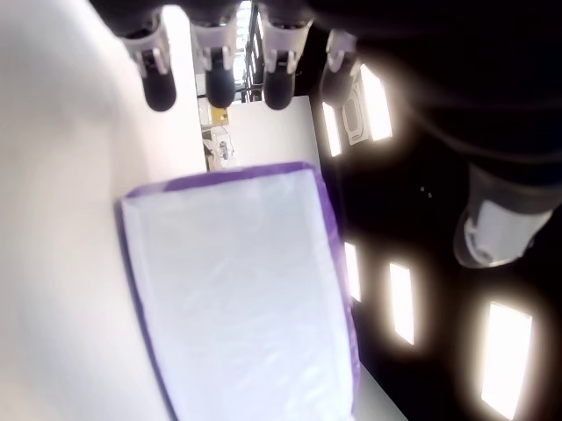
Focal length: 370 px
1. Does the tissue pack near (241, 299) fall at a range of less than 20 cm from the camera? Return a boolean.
True
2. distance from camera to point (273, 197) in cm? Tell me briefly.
11.1 cm or so.
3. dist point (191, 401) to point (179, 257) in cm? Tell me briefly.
My estimate is 5.2 cm.
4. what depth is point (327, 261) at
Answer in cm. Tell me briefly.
It's roughly 11.5 cm from the lens.
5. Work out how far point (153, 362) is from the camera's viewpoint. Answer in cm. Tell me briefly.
Roughly 11.4 cm from the viewpoint.
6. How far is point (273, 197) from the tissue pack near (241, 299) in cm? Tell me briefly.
That's roughly 3.3 cm.
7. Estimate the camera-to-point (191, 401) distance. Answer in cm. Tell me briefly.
That's 11.1 cm.
